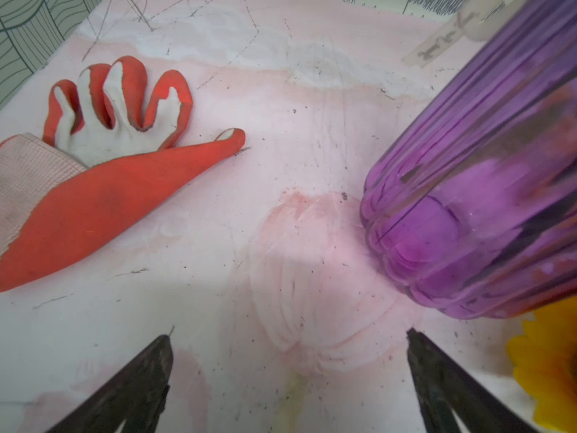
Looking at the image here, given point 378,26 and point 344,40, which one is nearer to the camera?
point 344,40

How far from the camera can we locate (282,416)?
0.12 metres

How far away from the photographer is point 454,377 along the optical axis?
0.07m

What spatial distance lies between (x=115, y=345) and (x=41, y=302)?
0.147ft

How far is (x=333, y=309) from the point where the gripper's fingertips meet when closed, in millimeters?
50

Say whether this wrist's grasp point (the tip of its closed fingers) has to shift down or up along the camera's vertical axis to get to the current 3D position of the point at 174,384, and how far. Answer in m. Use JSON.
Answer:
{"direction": "down", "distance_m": 0.026}

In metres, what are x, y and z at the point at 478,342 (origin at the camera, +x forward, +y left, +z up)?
(0.140, -0.109, -0.068)

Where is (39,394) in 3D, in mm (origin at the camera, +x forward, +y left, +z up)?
(110, 111, -74)

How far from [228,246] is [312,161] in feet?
0.28

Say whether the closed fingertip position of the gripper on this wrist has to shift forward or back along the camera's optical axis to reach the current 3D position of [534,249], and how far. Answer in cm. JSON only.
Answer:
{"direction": "back", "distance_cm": 1.8}

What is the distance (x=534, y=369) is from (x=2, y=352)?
25.6 centimetres

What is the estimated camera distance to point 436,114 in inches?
3.78

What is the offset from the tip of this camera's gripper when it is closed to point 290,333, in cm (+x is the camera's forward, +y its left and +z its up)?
(3.5, 0.0, -1.0)

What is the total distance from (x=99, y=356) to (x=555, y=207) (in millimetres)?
186

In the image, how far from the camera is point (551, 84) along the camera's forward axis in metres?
0.06

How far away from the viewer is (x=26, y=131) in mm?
165

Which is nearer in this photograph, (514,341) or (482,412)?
(482,412)

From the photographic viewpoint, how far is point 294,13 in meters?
0.28

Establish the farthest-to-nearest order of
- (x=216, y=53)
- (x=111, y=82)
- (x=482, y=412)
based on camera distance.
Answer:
(x=216, y=53)
(x=111, y=82)
(x=482, y=412)

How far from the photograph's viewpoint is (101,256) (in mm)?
138

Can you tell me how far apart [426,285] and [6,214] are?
21.6 centimetres

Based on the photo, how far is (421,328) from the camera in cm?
14.0

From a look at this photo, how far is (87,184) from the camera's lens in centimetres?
13.2

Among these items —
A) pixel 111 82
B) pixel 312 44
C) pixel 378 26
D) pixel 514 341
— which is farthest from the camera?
pixel 378 26

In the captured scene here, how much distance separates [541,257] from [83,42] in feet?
1.10

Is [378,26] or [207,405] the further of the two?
[378,26]

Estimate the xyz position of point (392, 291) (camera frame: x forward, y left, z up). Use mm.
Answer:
(147, -63, -42)
